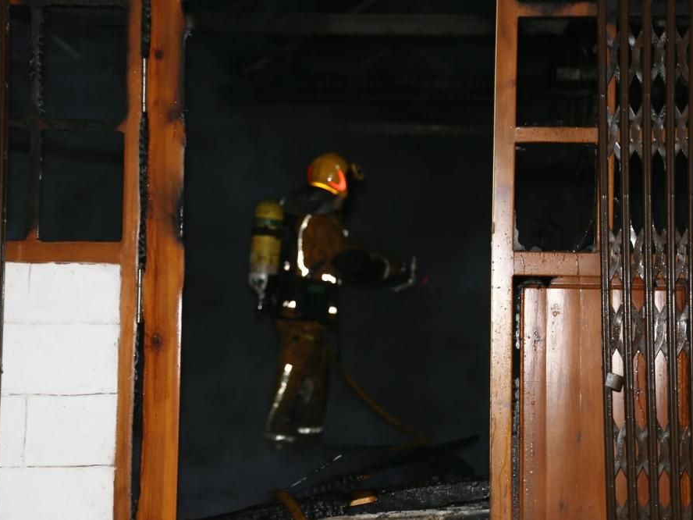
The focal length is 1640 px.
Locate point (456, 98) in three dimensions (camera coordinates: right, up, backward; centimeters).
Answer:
(83, 121, -1230)

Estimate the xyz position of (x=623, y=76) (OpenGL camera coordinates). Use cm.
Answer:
(80, 53, -471)

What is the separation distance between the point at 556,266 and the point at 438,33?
6230 mm

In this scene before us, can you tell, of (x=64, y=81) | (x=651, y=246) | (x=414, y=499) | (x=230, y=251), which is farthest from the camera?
(x=230, y=251)

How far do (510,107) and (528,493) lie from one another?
1136 mm

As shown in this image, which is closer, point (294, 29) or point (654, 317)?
point (654, 317)

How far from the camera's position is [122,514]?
15.8ft

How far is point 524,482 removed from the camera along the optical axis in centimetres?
479

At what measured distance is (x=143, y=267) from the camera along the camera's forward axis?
4921 mm

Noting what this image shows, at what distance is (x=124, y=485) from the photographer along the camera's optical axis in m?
4.81

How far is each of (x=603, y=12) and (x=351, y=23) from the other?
20.6 ft

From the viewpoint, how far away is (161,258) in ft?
16.3

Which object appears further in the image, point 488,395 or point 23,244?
point 488,395

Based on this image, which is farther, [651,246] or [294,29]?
[294,29]

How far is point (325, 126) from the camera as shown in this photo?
12767 millimetres

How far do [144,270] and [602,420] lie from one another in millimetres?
1426

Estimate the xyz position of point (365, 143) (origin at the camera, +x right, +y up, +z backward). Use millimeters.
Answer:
(152, 930, -13093)

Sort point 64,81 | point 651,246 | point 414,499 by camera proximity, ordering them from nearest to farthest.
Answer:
1. point 651,246
2. point 414,499
3. point 64,81

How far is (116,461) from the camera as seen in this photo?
4.82 m

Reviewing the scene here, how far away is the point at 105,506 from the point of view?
480 centimetres

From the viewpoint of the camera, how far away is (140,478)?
4.88 metres

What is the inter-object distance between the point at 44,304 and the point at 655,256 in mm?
1791

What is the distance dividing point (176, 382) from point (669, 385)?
1460mm
